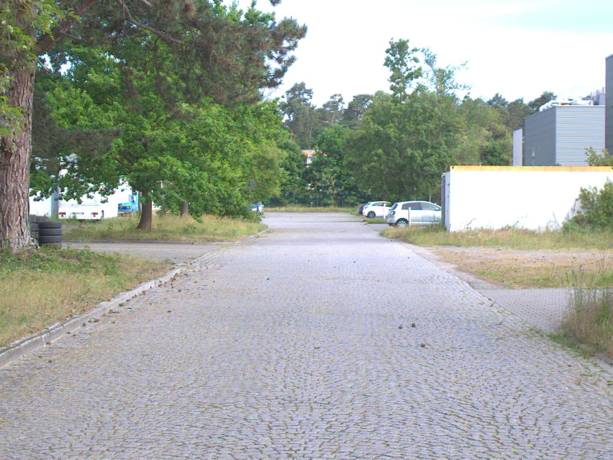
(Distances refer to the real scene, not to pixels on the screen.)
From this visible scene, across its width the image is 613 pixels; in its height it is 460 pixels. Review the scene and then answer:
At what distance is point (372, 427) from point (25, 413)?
2767 mm

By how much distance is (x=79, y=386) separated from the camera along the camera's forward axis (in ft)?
40.5

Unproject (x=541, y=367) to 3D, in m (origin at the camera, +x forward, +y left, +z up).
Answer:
(14.17, -2.34, -1.36)

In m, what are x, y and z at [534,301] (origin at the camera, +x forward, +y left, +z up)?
(22.93, -3.68, -1.15)

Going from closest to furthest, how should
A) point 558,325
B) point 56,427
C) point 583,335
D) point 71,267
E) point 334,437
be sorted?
point 334,437, point 56,427, point 583,335, point 558,325, point 71,267

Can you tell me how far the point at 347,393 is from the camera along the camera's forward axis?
11.8m

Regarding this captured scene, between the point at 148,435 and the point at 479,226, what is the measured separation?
142 ft

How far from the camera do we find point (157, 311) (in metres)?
20.8

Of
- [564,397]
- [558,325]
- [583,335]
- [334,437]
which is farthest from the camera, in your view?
[558,325]

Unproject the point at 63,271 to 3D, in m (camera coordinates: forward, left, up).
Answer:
(24.58, 4.21, -0.71)

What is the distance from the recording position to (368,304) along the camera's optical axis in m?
21.4

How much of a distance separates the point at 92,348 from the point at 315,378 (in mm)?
3977

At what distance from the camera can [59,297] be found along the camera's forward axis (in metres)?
18.9

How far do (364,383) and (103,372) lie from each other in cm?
262

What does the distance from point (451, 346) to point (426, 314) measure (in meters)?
4.09

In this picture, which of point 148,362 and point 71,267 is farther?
point 71,267

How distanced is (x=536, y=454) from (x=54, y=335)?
27.4 feet

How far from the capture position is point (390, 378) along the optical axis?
12.8m

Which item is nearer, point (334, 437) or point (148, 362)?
point (334, 437)

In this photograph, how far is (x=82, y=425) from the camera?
400 inches

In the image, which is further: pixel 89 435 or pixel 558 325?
pixel 558 325

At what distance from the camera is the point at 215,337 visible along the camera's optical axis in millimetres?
16638

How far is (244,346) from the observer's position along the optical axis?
1553cm
